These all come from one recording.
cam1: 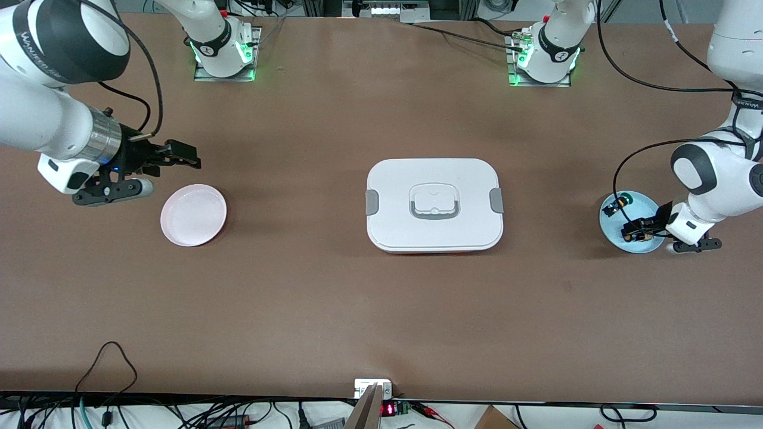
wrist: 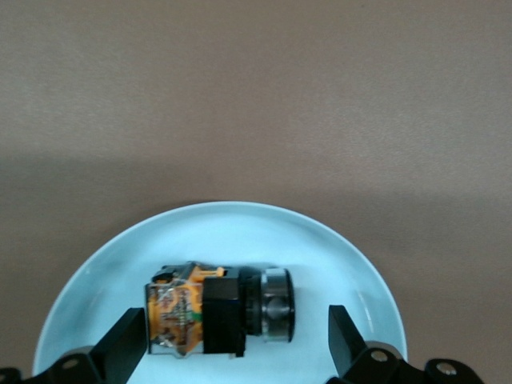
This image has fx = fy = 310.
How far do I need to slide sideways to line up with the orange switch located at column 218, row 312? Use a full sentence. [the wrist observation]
The left/right displacement of the orange switch located at column 218, row 312 relative to the tool tip is 0.008 metres left.
